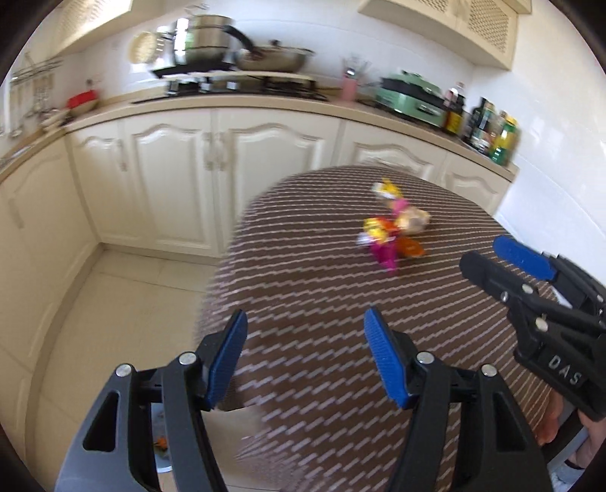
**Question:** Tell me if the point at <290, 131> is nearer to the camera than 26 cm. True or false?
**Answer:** false

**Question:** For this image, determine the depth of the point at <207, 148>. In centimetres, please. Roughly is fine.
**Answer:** 68 cm

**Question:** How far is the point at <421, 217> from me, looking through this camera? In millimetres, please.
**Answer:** 269 mm

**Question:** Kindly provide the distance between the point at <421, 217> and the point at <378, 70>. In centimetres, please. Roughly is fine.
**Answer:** 110 cm

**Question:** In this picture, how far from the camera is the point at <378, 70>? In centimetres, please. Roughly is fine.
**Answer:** 88 cm

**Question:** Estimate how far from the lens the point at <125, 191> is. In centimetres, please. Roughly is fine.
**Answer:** 76 cm

